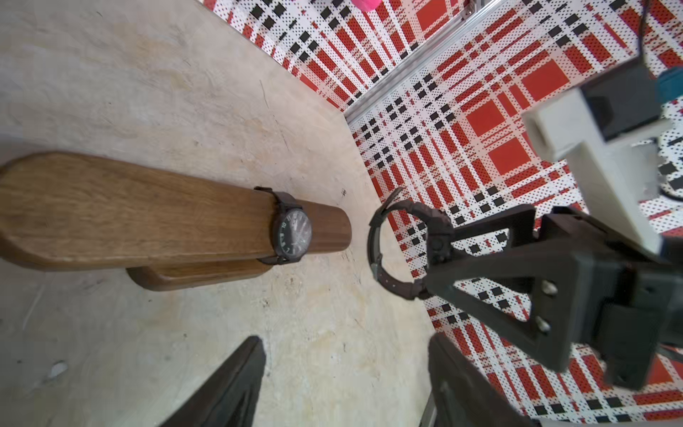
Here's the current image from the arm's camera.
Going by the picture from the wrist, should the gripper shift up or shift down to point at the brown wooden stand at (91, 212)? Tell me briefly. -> Move up in the image.
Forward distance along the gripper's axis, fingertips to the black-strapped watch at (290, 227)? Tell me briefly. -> Looks like 105 millimetres.
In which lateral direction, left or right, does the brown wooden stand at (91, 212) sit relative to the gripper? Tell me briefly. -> The brown wooden stand at (91, 212)? left.
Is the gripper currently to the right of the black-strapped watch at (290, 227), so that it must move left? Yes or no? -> Yes.
